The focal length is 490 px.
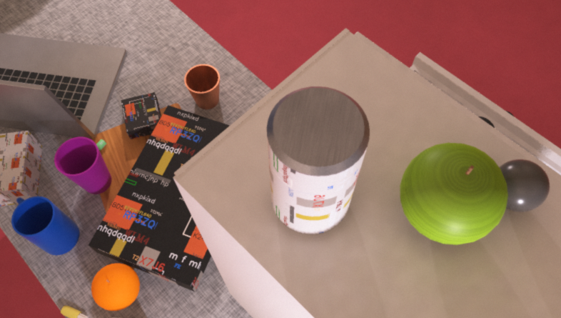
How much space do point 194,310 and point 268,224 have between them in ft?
1.687

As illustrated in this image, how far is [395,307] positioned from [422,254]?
1.92 inches

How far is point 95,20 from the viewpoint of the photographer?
1.162 m

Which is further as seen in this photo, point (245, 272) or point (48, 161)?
point (48, 161)

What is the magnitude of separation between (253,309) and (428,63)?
0.447 m

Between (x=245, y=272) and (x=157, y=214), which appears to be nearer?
(x=245, y=272)

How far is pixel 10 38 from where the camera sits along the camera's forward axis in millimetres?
1123

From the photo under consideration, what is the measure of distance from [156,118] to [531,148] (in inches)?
26.79

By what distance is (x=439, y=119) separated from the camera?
0.456 m

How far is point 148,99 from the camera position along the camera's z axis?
3.350 ft

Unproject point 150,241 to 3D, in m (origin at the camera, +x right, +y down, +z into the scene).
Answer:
(-0.228, 0.145, 0.864)

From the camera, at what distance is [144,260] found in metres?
0.850

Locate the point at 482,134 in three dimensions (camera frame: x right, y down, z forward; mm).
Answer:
(183, -22, 448)

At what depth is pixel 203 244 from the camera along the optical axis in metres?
0.862

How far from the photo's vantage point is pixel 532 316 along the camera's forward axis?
0.376 meters

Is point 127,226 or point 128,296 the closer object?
point 128,296

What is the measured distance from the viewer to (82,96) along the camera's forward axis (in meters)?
1.049
